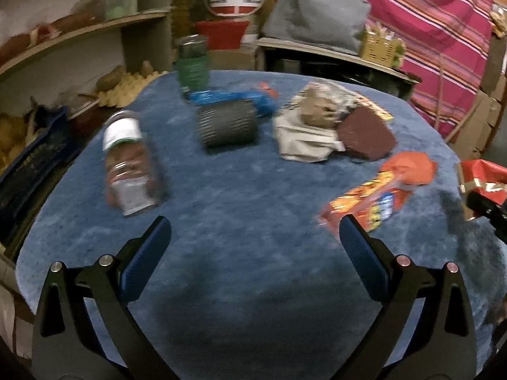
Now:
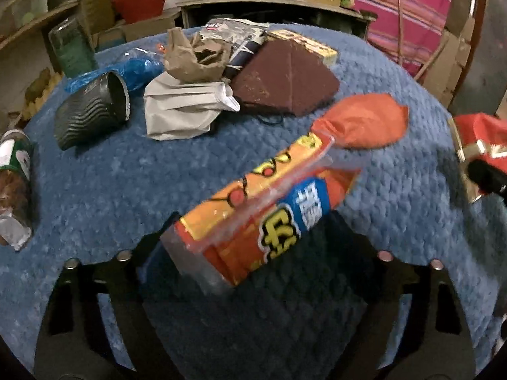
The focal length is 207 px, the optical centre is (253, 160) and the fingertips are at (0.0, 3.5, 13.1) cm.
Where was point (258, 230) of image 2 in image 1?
[368, 212]
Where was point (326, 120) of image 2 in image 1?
[389, 165]
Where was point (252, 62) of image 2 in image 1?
[347, 119]
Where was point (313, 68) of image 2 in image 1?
[383, 130]
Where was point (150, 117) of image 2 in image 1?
[287, 142]
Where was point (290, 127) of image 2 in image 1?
[367, 166]
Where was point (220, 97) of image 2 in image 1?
[333, 140]
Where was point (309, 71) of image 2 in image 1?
[381, 132]
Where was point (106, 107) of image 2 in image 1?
[250, 125]
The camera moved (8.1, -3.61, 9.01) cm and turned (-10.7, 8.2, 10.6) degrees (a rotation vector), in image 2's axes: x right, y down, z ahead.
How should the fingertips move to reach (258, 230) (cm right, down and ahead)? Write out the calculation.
In image 1: (368, 212)
Lens distortion: noticeable, but triangulation still works here
Corrected for the turn = (368, 212) rotated by (10.7, -8.2, -10.6) degrees = (334, 153)
Parallax in y = 153 - 230 = -77 px
Pixels from centre = 153 - 160 = -7 px
Depth = (focal length * move down - pixels from centre * move ahead) / parallax = (207 * (-3.61) - (-7) * 9.01) / (-77) = (-747.27 - (-63.07)) / (-77) = -684.2 / (-77) = 8.9 cm
Right of the camera ≈ 0.2 cm
Down from the camera ≈ 3.2 cm
Offset = (right, down, depth) - fingertips = (0.2, 3.2, 8.9) - (0.0, 3.5, 13.1) = (0.2, -0.3, -4.2) cm
If I closed now, would that point be between the fingertips? maybe
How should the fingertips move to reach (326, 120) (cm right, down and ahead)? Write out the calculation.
In image 1: (389, 165)
Lens distortion: too large to triangulate
Depth ≈ 16.1 cm
Right of the camera ≈ 6.0 cm
Down from the camera ≈ -3.3 cm
Offset = (right, down, depth) - fingertips = (6.0, -3.3, 16.1) - (0.0, 3.5, 13.1) = (6.0, -6.8, 3.0) cm
If I closed now, would that point be between the fingertips? no
